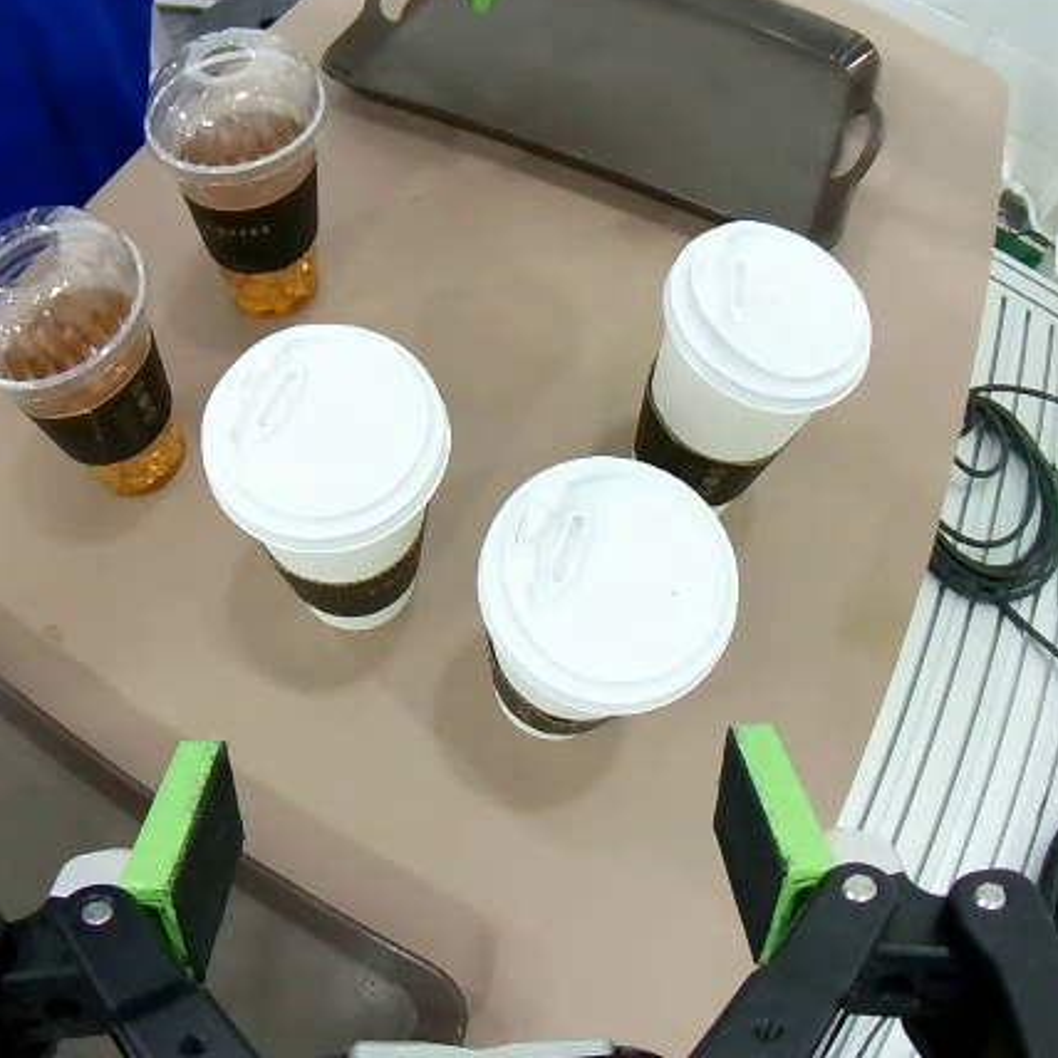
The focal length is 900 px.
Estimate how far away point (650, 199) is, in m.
0.58
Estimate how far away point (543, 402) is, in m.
0.51
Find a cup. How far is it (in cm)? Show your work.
Position in the image: (325, 427)
Opposite edges: (258, 539), (433, 385)
Size in the image = √((433 − 258)² + (539 − 385)²) = 233 px
Real size ≈ 8.3 cm
Distance = focal length × real size / size in the image = 900 × 8.3 / 233 = 32.1 cm
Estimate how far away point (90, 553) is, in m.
0.47
